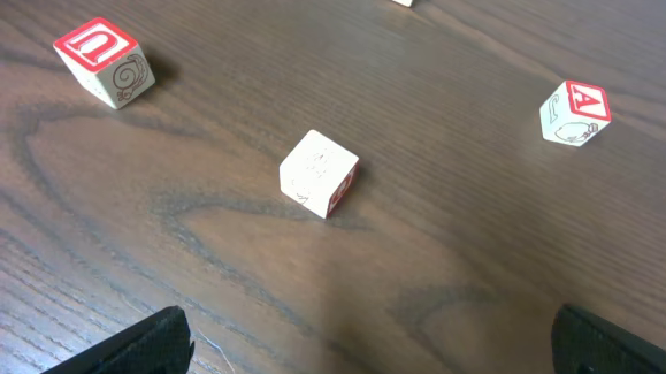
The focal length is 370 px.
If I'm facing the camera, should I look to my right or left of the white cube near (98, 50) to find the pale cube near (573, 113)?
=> Left
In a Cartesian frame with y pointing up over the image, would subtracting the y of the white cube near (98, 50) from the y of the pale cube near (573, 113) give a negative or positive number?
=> Negative
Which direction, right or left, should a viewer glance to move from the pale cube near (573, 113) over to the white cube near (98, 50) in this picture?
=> Left
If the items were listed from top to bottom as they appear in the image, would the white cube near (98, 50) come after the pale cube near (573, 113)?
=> No
